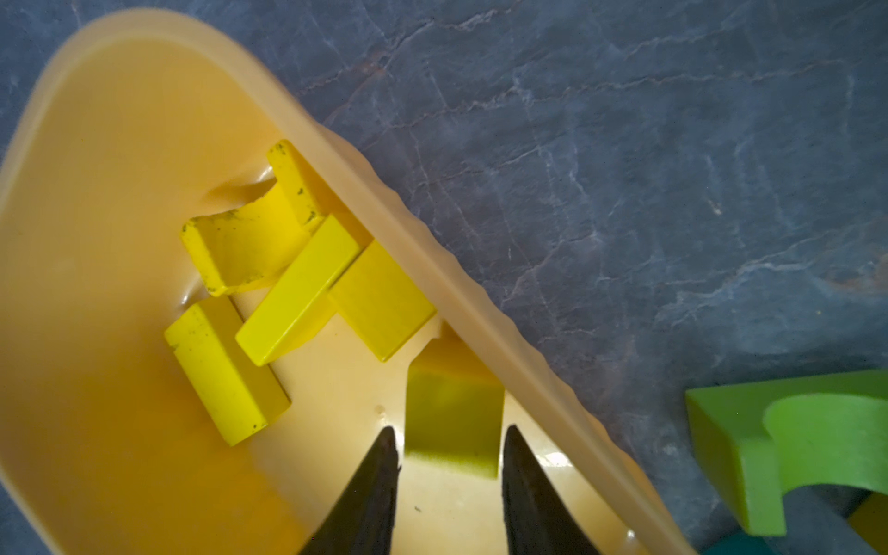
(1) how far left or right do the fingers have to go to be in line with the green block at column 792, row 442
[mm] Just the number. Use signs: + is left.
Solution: -106
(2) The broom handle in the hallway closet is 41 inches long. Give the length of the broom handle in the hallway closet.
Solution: 41 inches
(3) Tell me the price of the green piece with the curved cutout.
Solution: Can't tell from the photo.
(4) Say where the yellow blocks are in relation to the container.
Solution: The yellow blocks are inside the pale orange container.
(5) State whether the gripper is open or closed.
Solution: The gripper is open, with a gap between its two dark fingers.
